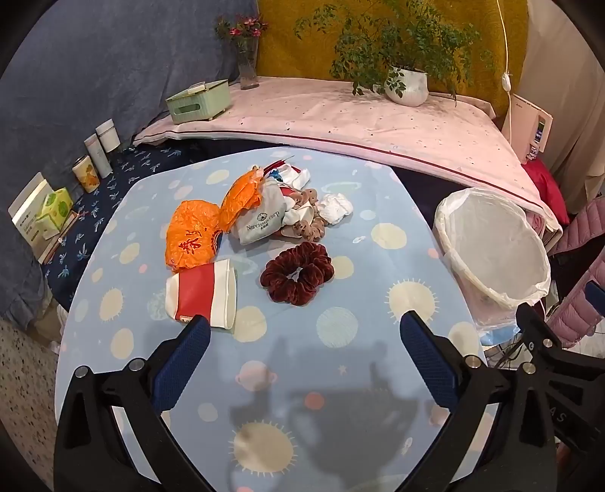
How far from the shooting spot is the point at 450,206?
33.9cm

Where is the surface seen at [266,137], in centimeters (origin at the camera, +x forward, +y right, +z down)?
(52.0, -9.0, -26.4)

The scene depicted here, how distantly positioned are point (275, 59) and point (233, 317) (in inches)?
49.04

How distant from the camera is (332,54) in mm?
805

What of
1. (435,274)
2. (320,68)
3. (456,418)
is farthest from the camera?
(320,68)

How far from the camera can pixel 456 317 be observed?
0.231 metres

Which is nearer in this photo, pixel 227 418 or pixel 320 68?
pixel 227 418

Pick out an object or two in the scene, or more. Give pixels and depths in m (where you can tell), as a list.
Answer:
- flattened red-and-white paper cup (202, 293): 0.251 m
- brown teddy scrunchie (308, 223)
- green tissue box (199, 100): 0.558 m
- white printed pouch (261, 223): 0.300 m
- vase (248, 64): 0.862 m
- potted plant (407, 85): 0.576 m

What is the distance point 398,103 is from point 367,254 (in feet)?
2.168

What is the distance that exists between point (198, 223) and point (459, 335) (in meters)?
0.404

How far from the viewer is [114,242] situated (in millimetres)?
373

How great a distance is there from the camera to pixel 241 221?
0.986ft

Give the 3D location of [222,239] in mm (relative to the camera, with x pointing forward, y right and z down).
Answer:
(343, -124, -9)

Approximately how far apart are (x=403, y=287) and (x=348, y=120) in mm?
464

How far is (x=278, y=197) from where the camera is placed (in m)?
0.301

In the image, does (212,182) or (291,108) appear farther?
(291,108)

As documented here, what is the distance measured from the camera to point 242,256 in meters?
0.319

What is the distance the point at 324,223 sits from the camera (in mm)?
338
